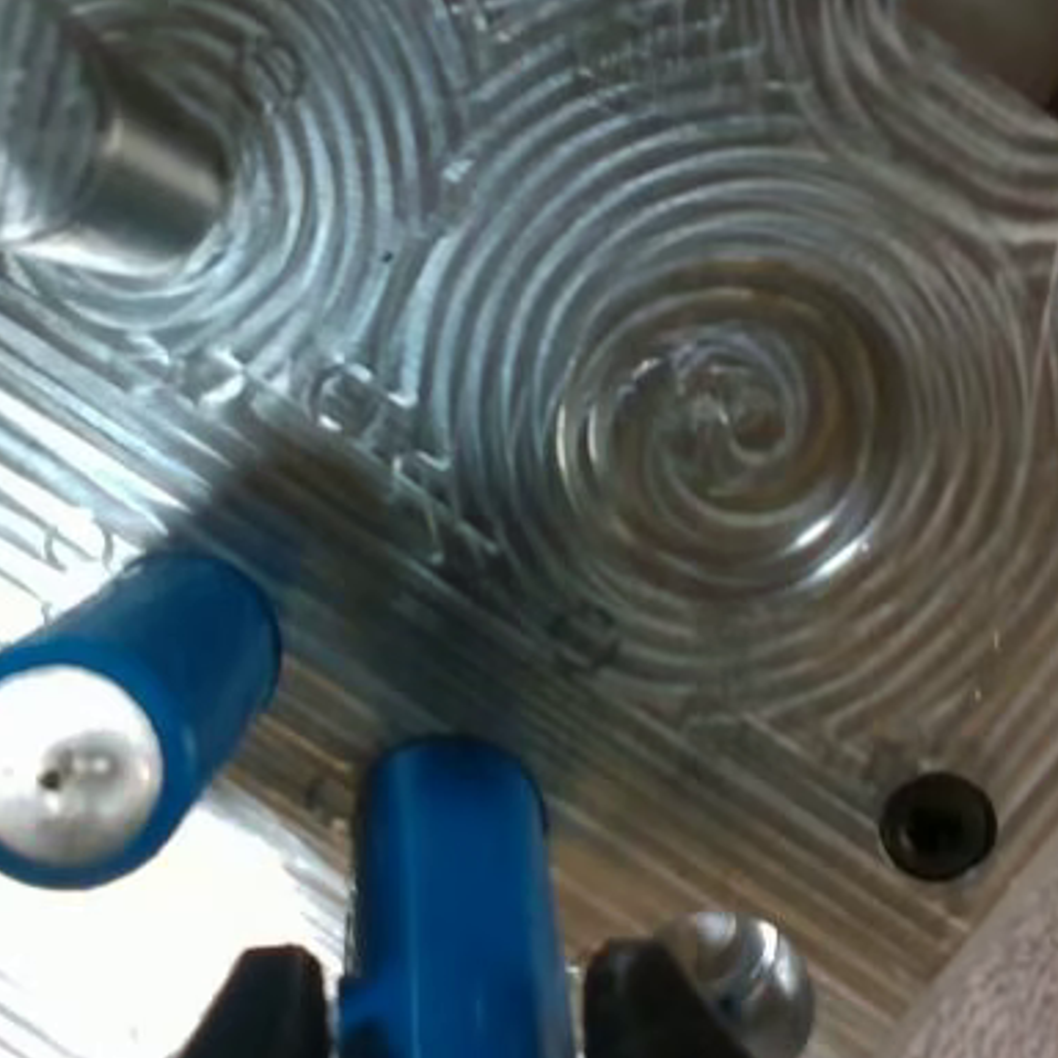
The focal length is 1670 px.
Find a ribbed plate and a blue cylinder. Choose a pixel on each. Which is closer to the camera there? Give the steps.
Ribbed plate: at (679, 387), depth ≈ 15.3 cm
Blue cylinder: at (89, 731), depth ≈ 11.4 cm
Comparison: 11.4 < 15.3
Closer to the camera: blue cylinder
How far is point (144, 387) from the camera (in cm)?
15.6
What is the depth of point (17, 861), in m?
0.115
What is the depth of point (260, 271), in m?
0.153
